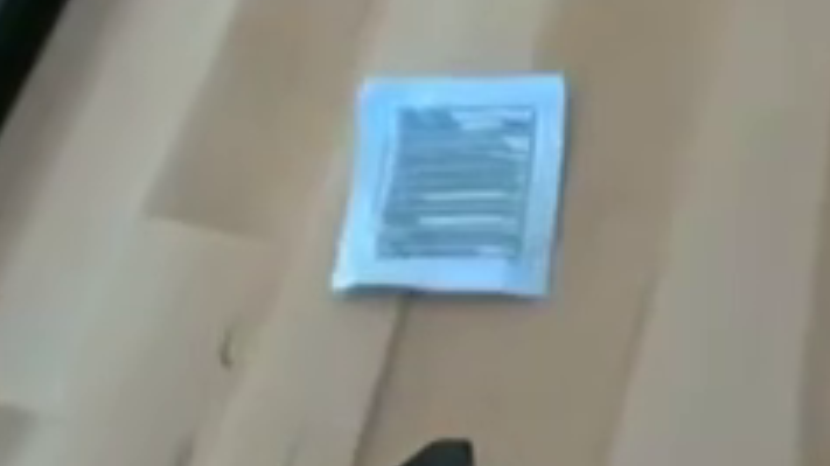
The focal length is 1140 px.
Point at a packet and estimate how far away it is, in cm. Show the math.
Position in the image: (460, 187)
Opposite edges: (346, 181), (556, 186)
Size in pixels = √((556 − 346)² + (186 − 181)²) = 210 px
Real size ≈ 5.2 cm
Depth = focal length × real size / size in pixels = 1140 × 5.2 / 210 = 28.2 cm
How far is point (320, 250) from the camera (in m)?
0.269
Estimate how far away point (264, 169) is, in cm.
28.1
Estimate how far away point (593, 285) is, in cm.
25.2
